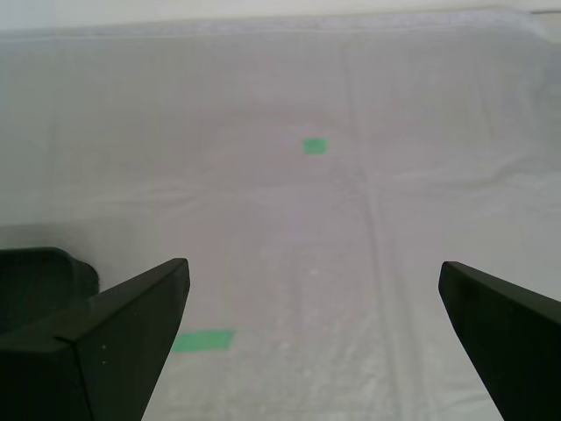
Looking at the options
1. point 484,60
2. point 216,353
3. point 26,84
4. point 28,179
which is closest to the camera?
point 216,353

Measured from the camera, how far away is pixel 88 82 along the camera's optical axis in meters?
0.412

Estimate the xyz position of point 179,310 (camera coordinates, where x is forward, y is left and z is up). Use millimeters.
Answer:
(97, 31, -29)

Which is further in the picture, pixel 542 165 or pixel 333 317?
pixel 542 165

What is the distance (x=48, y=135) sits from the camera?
1.284ft

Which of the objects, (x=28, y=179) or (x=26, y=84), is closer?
(x=28, y=179)

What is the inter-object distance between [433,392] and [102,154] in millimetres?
450

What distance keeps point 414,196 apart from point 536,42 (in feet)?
1.004

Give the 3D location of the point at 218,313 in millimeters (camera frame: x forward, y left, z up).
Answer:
(355, 71, -106)

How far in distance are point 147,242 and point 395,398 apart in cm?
31.0

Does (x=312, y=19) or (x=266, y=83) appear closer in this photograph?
(x=266, y=83)

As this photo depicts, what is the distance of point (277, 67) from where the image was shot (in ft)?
1.430

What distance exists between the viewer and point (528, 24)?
0.473 m

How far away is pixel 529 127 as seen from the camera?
435mm

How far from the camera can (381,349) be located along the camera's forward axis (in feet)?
1.169

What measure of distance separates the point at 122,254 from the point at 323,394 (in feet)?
0.843

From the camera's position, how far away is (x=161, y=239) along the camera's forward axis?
0.371m

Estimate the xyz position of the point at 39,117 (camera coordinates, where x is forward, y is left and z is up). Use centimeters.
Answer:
(39.6, 29.3, 11.2)

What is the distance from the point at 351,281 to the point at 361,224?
65mm

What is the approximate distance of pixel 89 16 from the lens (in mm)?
409

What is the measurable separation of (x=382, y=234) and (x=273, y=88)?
22.7cm

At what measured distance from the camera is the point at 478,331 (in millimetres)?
88

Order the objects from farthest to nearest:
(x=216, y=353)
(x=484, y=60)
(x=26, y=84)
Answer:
(x=484, y=60)
(x=26, y=84)
(x=216, y=353)
